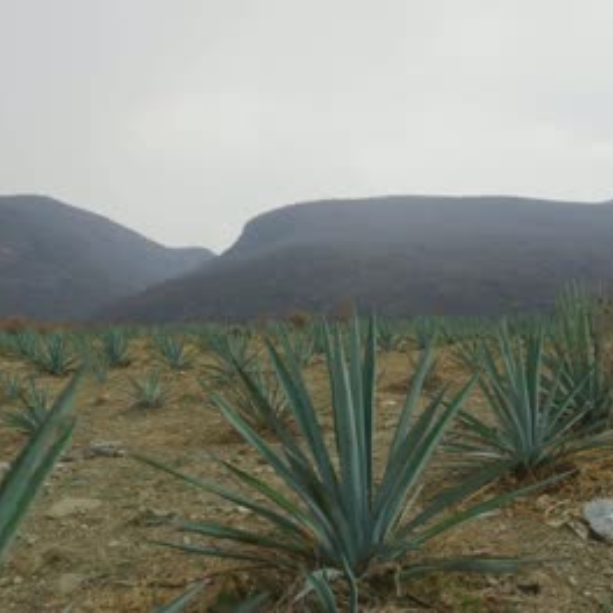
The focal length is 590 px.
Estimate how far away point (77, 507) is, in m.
2.550
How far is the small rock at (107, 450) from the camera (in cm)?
346.3
